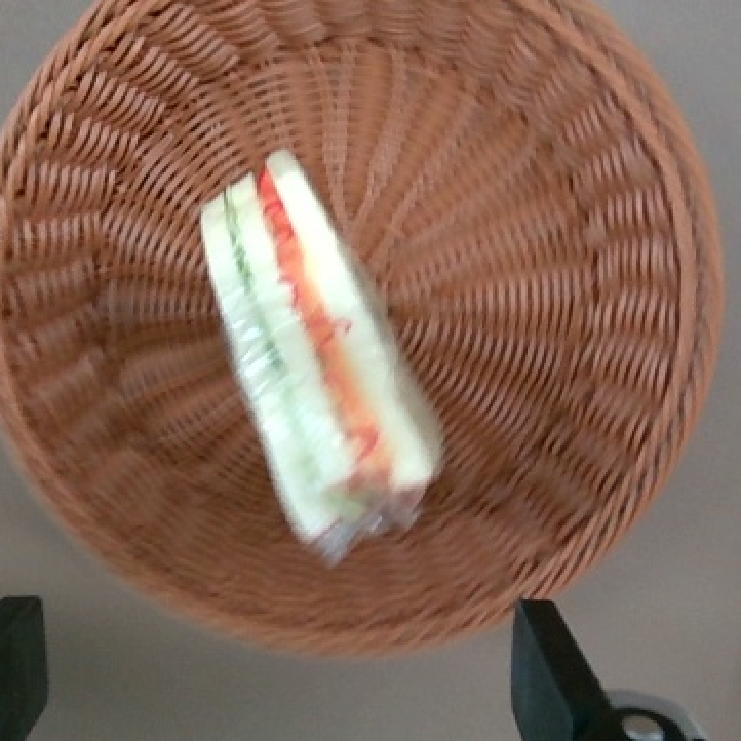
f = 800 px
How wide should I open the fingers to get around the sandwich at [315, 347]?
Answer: ~5.6 centimeters
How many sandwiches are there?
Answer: Just one
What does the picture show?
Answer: A plastic-wrapped sandwich lies in a round brown woven basket on a grey surface, with dark gripper fingers at the bottom edge.
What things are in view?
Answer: A woven basket, a wrapped sandwich, a grey surface and two black gripper fingers.
